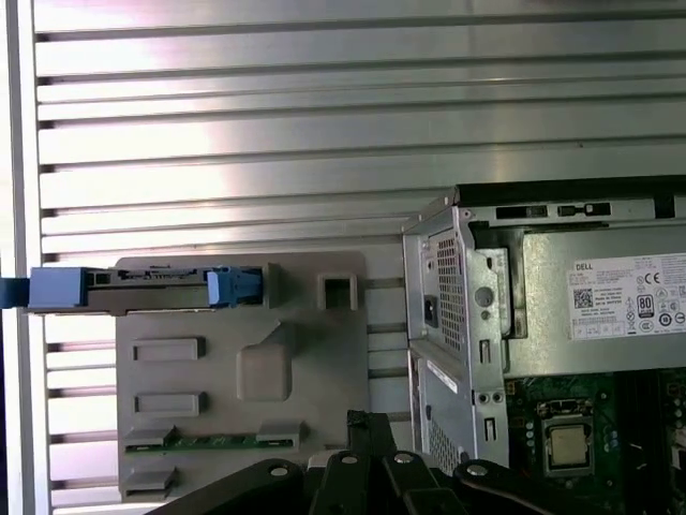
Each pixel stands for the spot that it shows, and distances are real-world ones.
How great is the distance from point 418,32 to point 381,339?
0.925 feet

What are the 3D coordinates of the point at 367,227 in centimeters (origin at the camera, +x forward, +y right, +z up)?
(38.1, 2.1, 3.1)

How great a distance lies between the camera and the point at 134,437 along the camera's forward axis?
0.34m

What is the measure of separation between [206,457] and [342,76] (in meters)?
0.36

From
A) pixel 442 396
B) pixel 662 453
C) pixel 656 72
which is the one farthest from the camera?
pixel 656 72

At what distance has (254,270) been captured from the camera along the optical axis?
13.00 inches

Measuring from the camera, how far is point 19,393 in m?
0.37

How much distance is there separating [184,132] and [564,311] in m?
0.33

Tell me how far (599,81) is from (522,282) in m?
0.29

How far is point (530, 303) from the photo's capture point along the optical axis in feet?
0.73

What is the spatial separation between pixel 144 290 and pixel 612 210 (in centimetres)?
24.7

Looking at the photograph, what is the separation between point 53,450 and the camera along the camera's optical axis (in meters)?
0.37

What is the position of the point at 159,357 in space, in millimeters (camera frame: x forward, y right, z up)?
(358, -156, -81)

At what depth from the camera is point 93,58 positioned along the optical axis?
37.8cm

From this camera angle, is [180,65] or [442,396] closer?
[442,396]

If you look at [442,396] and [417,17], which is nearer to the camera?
[442,396]

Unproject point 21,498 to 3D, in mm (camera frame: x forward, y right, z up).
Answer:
(364, -278, -204)

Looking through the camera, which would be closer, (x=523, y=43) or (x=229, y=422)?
(x=229, y=422)

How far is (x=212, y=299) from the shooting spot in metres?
0.21

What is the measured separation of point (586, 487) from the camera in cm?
36.0

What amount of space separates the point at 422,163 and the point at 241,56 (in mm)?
191

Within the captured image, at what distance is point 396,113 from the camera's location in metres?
0.39

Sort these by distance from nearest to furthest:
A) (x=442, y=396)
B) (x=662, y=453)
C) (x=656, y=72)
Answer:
1. (x=442, y=396)
2. (x=662, y=453)
3. (x=656, y=72)
